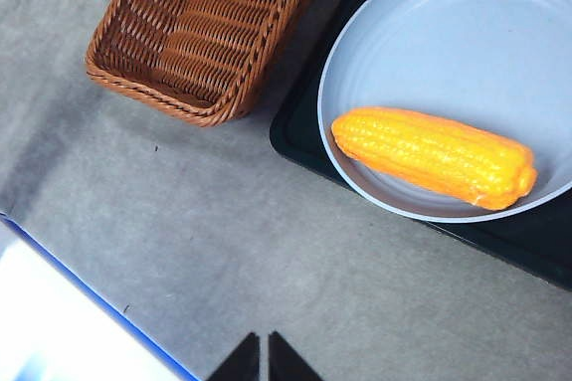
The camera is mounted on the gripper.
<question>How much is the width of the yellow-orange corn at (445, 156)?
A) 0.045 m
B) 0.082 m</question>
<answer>A)</answer>
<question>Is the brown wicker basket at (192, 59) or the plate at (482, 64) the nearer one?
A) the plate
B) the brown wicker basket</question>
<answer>A)</answer>
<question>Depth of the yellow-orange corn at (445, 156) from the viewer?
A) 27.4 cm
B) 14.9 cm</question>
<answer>A)</answer>
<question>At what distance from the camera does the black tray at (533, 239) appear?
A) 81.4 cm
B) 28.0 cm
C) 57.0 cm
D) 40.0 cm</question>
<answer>B)</answer>
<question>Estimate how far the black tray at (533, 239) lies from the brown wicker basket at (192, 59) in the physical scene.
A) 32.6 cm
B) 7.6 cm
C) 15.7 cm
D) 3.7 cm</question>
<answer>A)</answer>
